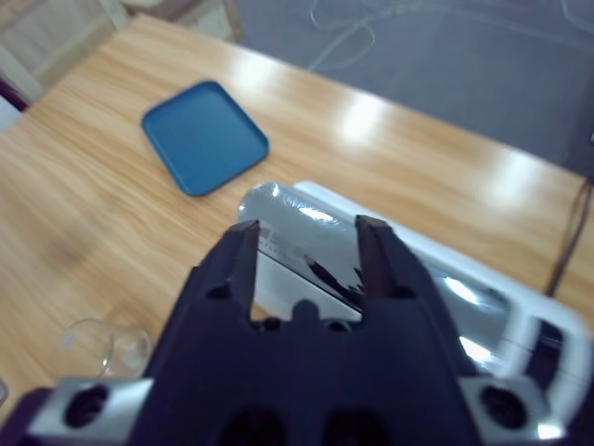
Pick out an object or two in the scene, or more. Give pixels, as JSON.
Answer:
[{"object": "machine", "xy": [390, 269]}]

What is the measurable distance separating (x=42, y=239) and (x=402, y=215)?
588 millimetres

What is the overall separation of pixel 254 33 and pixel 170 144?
1.788 meters

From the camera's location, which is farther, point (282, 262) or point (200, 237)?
point (200, 237)

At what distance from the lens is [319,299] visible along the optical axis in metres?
0.161

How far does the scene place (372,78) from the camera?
1.578 meters

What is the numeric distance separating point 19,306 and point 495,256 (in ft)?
2.306

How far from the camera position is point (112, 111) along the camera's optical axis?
55.4 centimetres

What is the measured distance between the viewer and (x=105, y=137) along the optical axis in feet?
1.729

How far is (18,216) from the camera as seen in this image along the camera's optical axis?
18.68 inches

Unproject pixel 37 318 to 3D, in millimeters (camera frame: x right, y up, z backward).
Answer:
(-396, -122, -398)

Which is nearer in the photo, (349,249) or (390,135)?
(349,249)

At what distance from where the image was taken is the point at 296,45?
175.3 centimetres

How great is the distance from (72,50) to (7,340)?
790 mm

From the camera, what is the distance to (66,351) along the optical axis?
14.78 inches

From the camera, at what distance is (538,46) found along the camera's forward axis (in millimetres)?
1591

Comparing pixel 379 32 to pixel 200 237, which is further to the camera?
pixel 379 32

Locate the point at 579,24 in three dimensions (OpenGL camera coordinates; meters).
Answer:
(1.792, 1.379, -1.659)
